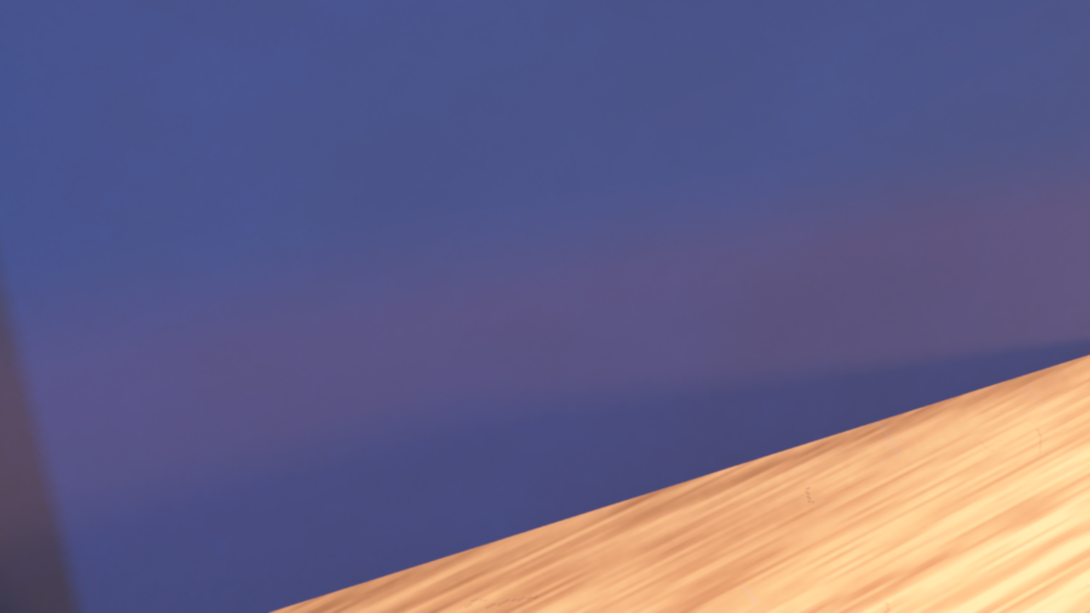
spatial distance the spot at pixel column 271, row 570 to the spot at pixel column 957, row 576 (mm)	165
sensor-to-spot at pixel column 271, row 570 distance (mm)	422
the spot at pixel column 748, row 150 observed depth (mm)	394
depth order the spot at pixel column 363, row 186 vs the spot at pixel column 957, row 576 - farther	spot at pixel column 957, row 576
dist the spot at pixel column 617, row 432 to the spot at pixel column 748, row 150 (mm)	83
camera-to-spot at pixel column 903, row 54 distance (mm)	394
